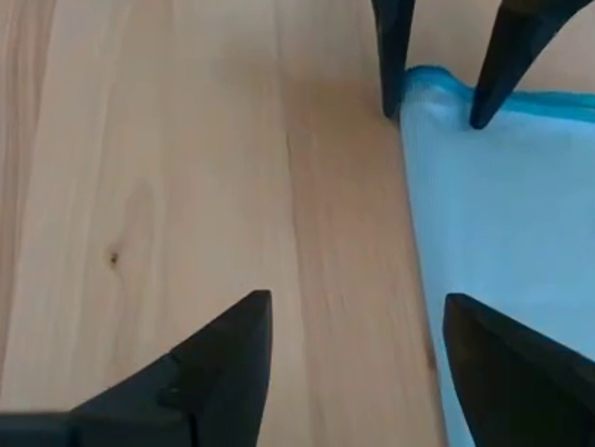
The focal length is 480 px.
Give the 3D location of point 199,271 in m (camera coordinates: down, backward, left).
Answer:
(0.017, -0.170, 0.034)

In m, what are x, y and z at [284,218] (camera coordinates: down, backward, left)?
(-0.002, -0.185, 0.005)

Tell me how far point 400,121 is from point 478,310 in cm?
14.1

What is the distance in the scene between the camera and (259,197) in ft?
0.611

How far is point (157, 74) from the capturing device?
198 millimetres

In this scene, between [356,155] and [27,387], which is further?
[356,155]

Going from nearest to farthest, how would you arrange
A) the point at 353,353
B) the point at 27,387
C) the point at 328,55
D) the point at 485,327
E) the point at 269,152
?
1. the point at 485,327
2. the point at 27,387
3. the point at 353,353
4. the point at 269,152
5. the point at 328,55

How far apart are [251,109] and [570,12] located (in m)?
0.132

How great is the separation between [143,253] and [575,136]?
216mm

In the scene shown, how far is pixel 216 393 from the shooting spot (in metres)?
0.063

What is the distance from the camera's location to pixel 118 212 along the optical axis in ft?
0.565

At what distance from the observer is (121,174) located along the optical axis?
178 mm

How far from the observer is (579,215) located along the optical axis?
0.218 meters

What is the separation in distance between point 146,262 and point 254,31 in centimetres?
11.7

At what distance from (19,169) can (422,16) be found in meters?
0.200

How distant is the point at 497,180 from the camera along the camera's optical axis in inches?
8.47

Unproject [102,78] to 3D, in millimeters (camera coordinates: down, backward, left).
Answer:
(-57, -192, 76)

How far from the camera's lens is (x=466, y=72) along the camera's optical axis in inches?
9.37

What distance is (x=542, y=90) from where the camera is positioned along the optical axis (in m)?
0.247

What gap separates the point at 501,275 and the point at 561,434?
0.469 feet

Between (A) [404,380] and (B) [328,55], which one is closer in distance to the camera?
(A) [404,380]

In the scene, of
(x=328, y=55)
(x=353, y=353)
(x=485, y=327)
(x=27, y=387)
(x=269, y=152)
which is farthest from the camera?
(x=328, y=55)
